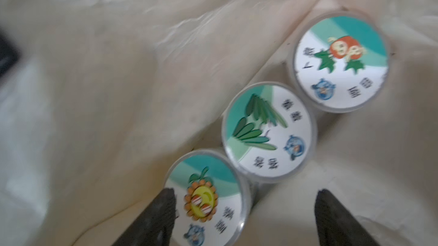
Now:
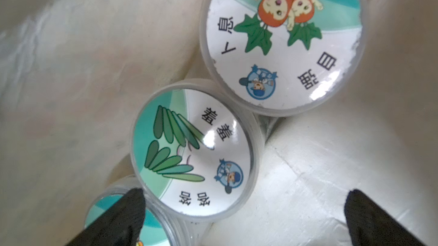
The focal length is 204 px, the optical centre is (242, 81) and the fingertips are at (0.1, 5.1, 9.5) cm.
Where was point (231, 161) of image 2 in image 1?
[297, 137]
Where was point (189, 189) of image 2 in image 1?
[263, 155]
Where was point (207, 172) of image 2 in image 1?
[279, 143]
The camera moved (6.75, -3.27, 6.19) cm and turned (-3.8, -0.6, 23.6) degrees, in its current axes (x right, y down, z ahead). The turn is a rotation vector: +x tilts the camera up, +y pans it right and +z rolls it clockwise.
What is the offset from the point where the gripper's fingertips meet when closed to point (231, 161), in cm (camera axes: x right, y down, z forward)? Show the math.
Match in image 1: (297, 137)
Lens distortion: small
Corrected for the turn = (297, 137) rotated by (3.8, 0.6, -23.6) degrees = (314, 97)
Shift in x = 314 - 231 = 83 px
Pixels from centre = 314 - 242 = 72 px
Depth = (focal length * move right - pixels from centre * move ahead) / shift = (204 * 6.75 - 72 * 6.19) / 83 = (1377 - 445.68) / 83 = 931.32 / 83 = 11.2 cm
Right of the camera ~ -0.6 cm
Down from the camera ~ 4.1 cm
From the fingertips = (right, down, depth) - fingertips = (-0.6, 4.1, 11.2) - (0.1, 5.1, 9.5) = (-0.7, -1.0, 1.7) cm
Is that point where the fingertips would close? no
